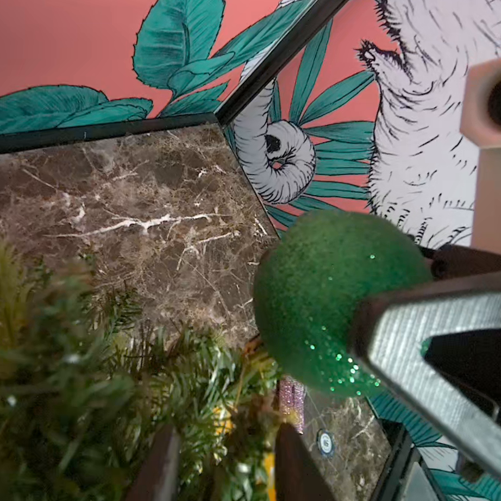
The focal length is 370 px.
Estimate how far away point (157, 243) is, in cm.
55.9
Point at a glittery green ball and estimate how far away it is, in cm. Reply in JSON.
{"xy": [344, 255], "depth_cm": 10.3}
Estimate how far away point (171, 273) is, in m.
0.553
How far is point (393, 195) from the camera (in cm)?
65.2
